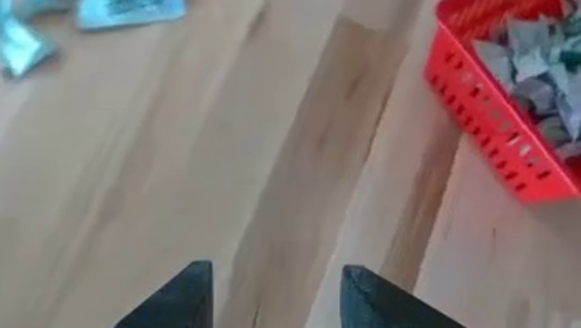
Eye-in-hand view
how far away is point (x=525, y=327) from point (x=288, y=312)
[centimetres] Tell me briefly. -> Approximately 11.8 cm.
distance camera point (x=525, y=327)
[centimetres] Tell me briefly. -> It's roughly 27.4 cm from the lens.
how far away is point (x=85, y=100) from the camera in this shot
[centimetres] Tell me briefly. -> Its depth is about 28.1 cm.
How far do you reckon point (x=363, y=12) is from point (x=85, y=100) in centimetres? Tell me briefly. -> My estimate is 16.9 cm.
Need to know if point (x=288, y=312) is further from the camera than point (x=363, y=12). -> No.
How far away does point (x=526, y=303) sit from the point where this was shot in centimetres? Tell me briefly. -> Close to 27.9 cm.
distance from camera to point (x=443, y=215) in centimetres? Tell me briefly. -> 29.0 cm or so.
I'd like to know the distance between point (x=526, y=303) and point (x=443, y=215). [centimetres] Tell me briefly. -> Just about 5.9 cm.
